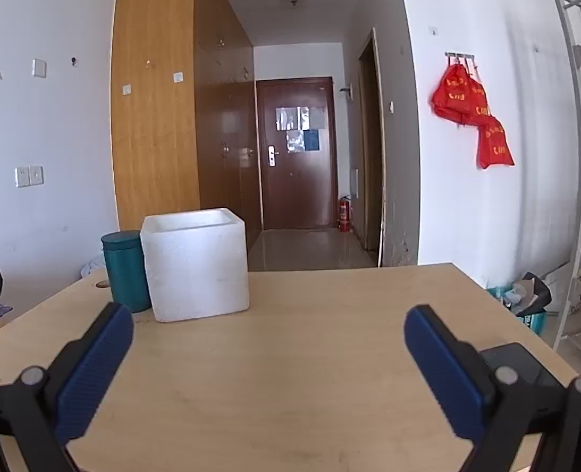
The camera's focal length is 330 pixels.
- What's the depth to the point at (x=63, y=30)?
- About 113 centimetres.
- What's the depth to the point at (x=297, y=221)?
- About 437 centimetres.
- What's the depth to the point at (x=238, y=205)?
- About 293 centimetres.
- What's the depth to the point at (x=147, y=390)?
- About 34 centimetres.
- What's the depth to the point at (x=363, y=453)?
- About 25 centimetres.
